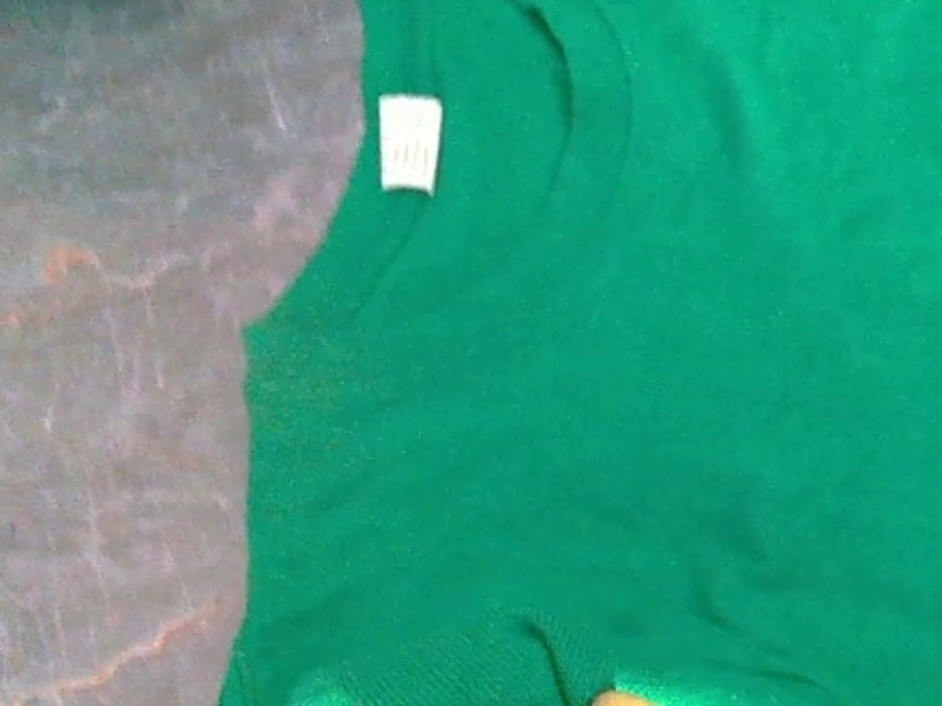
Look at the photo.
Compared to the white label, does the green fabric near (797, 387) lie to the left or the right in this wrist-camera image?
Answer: right
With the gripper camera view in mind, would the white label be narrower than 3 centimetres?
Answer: yes
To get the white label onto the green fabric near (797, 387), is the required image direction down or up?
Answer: down
